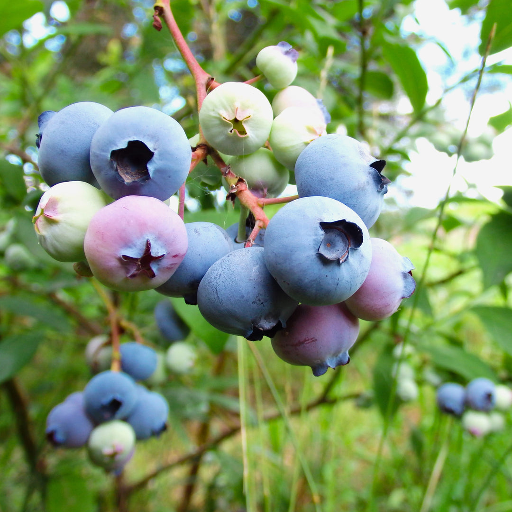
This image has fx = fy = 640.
Planning a pinch grasp on the blueberry cluster at (208, 256): how wide is it?
[1] 6cm
[2] 9cm
=> 1
Does a 3cm opening suffice to grasp the ripe blue blueberry at (318, 251) across its width?
[1] Yes
[2] No
=> 1
How far does the camera sit from the blueberry cluster at (208, 256)?
[1] 16cm
[2] 10cm
=> 2
The unripe green blueberry at (66, 218) — real length? No need to be exact.
=> 1cm.
